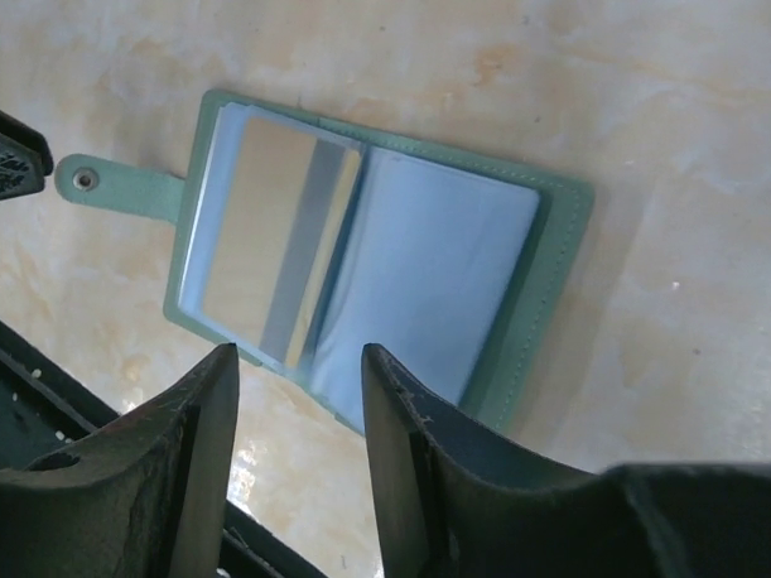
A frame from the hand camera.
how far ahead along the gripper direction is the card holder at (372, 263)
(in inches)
Approx. 1.9 inches.
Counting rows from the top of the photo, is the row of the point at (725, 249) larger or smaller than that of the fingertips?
Smaller.
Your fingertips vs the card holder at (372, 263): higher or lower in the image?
Lower.
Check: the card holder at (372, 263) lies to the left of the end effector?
No.
